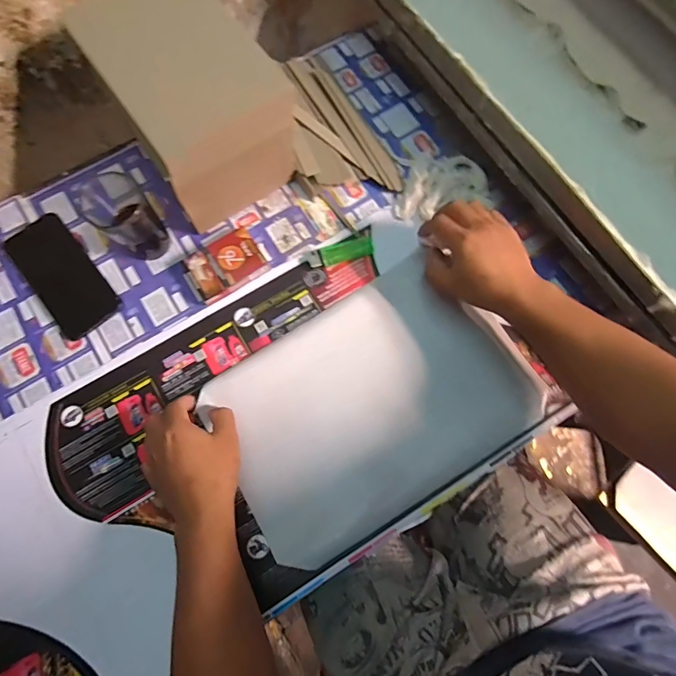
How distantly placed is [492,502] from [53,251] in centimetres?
61.2

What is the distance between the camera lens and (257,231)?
0.525 m

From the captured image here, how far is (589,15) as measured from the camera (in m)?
0.408

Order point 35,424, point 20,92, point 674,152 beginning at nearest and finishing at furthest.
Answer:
point 674,152
point 35,424
point 20,92

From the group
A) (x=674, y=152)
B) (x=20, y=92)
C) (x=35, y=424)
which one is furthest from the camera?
(x=20, y=92)

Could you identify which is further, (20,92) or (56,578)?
(20,92)

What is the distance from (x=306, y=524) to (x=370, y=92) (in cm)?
56.8

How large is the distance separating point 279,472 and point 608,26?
0.557m

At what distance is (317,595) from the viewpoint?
1.574 feet

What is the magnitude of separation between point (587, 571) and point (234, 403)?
1.353 ft

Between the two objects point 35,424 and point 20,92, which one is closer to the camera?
point 35,424

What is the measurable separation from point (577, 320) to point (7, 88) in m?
0.711

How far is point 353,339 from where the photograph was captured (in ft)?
1.595

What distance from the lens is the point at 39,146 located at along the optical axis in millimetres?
587

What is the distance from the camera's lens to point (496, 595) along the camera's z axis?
435 mm

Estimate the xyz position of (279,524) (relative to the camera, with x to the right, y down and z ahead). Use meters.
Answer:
(-0.062, 0.198, 0.434)

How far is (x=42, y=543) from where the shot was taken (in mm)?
430

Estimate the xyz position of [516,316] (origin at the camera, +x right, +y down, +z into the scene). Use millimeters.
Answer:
(177, -21, 405)

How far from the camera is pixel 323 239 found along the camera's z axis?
520mm

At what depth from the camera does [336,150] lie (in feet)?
1.747

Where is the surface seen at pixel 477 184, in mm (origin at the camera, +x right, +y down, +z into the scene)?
(179, -196, 524)

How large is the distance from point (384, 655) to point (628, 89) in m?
0.629
